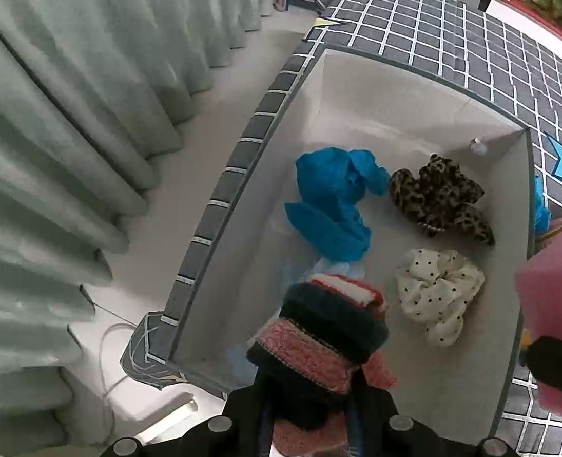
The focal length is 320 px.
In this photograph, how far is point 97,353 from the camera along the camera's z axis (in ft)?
2.566

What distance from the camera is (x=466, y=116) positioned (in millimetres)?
248

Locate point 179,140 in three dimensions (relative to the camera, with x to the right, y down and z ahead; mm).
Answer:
(-334, -296, 980)

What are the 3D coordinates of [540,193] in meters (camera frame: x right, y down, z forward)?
(0.244, -0.047, 0.226)

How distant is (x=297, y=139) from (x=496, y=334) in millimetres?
234

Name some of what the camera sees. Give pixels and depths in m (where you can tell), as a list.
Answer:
- leopard scrunchie (440,196): 0.253 m
- rolled striped sock (327,345): 0.078 m
- open white box (352,83): 0.280 m
- dotted white scrunchie (440,289): 0.207 m
- pale pleated curtain (34,166)

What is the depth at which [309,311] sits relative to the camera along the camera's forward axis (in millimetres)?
81

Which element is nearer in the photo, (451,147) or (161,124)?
(451,147)

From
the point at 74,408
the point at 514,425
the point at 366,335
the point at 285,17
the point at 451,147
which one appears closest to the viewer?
the point at 366,335

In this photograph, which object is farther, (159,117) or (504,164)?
(159,117)

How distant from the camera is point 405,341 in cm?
23.9

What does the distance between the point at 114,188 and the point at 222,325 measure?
2.300 feet

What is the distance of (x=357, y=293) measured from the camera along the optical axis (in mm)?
87

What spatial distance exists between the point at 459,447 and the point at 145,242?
949 millimetres

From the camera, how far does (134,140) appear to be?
0.861m

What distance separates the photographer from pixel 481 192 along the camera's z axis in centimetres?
25.1

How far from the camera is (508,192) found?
0.228m

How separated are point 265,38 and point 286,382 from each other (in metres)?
1.424
